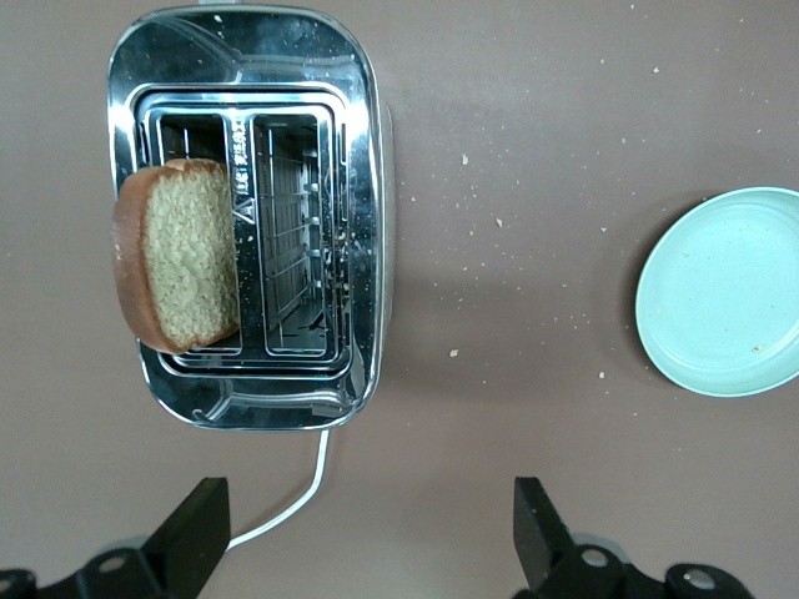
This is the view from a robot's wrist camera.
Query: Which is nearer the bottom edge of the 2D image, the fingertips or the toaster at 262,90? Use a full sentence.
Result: The fingertips are closer to the bottom edge than the toaster at 262,90.
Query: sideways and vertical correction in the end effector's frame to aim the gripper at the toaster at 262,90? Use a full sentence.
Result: The sideways and vertical offset from the gripper's axis to the toaster at 262,90 is 2.5 inches to the left and 6.6 inches up.
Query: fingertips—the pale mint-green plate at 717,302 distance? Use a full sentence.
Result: From the end effector fingertips to the pale mint-green plate at 717,302 it is 17.2 inches.
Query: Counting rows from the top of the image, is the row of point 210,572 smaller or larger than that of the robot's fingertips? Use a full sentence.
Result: The row number is larger for point 210,572.
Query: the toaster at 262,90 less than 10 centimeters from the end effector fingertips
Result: No
